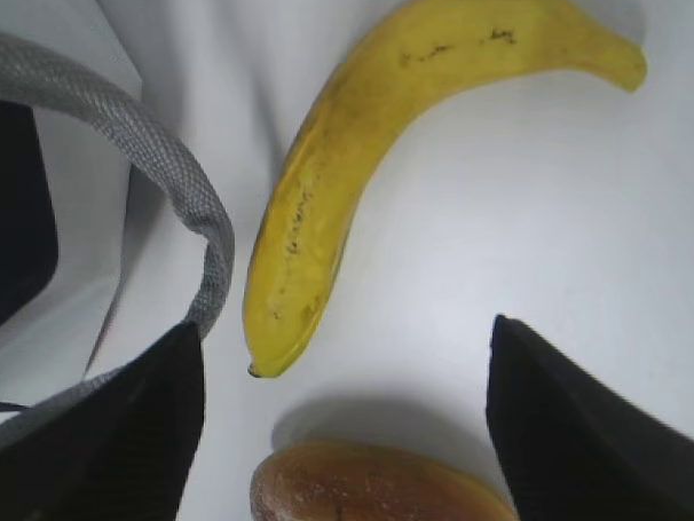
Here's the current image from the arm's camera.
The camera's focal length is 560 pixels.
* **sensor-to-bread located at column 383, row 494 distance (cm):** 22.8
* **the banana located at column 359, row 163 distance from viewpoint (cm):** 20.7
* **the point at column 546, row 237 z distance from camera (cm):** 22.8
